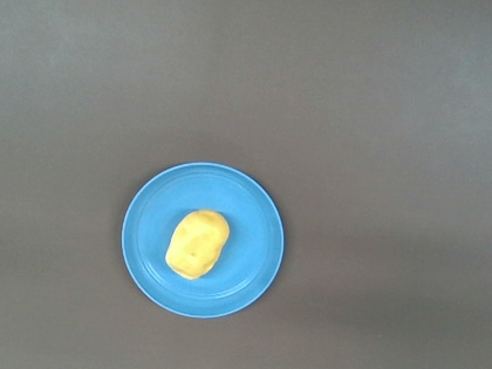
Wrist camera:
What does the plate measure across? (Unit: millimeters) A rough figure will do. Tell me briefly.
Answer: Looks like 200 mm.
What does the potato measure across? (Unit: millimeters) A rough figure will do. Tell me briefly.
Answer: Looks like 58 mm.
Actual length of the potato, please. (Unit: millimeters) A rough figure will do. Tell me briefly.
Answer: Probably 87 mm.
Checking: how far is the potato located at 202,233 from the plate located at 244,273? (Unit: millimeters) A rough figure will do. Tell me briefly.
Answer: About 90 mm, straight-line.
